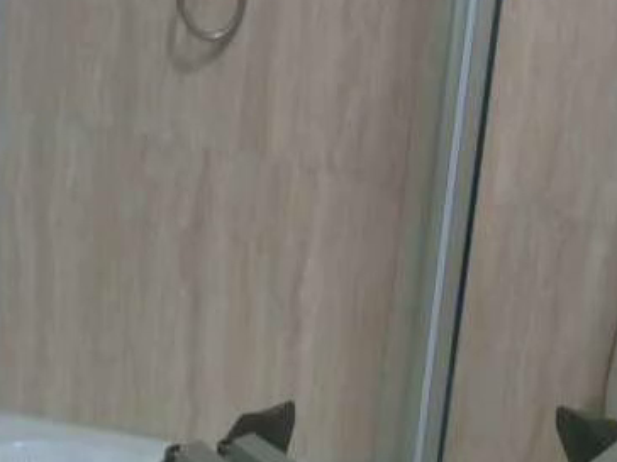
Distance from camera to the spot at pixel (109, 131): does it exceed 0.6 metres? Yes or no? Yes
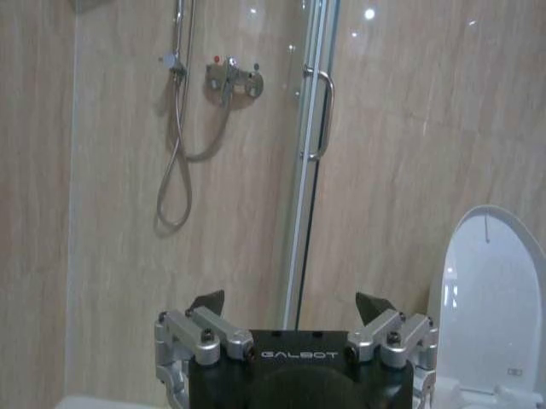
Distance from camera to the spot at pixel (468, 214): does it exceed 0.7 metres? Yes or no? Yes
